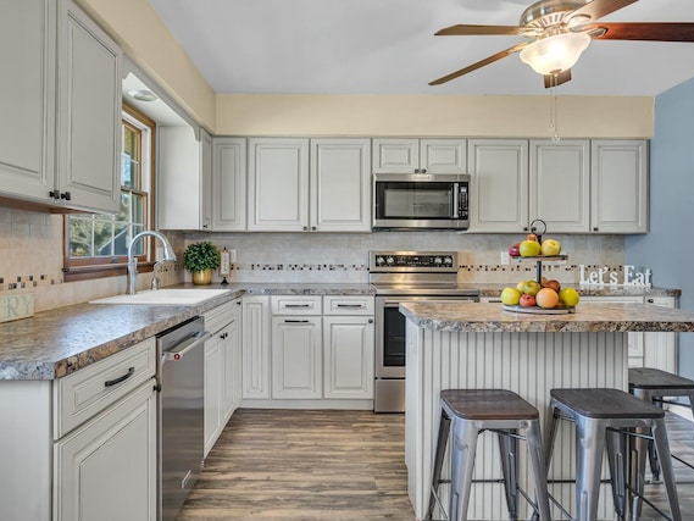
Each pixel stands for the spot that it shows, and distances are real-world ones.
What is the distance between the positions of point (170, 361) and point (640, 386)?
2.03 meters

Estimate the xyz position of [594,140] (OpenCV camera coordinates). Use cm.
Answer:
(203, -98, 376)

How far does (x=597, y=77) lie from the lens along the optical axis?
3.33 metres

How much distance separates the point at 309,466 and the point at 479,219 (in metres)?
2.32

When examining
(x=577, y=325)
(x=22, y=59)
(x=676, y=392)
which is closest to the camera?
(x=22, y=59)

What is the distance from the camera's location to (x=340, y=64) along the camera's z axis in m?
3.04

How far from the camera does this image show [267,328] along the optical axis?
334cm

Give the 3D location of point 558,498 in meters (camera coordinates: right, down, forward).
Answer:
(0.90, 1.02, 1.96)

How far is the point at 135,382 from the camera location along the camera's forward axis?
58.4 inches

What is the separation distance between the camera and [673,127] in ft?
11.5

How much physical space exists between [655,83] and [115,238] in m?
4.01

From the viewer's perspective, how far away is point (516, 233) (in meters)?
3.88

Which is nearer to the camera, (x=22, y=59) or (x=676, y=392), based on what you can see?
(x=22, y=59)

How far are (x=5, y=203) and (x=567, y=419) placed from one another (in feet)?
7.31

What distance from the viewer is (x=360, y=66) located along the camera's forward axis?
3084 mm

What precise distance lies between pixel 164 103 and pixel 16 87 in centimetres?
146

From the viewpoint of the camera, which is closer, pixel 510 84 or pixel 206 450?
pixel 206 450

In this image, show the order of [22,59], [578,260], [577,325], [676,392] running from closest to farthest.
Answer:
[22,59] → [577,325] → [676,392] → [578,260]

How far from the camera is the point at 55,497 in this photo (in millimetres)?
1057

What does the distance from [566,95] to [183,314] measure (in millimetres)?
3457

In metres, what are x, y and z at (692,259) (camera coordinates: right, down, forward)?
(2.48, -0.01, 3.32)

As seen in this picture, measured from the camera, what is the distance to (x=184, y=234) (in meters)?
3.84

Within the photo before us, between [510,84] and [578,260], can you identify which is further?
[578,260]
